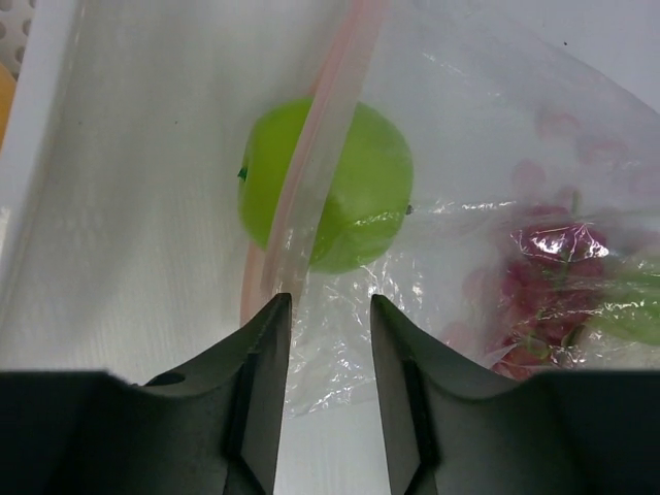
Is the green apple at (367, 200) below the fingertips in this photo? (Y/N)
N
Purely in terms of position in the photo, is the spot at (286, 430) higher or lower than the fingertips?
lower
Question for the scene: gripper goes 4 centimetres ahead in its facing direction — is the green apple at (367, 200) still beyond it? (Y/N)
N
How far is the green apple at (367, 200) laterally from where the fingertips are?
1.4 centimetres right
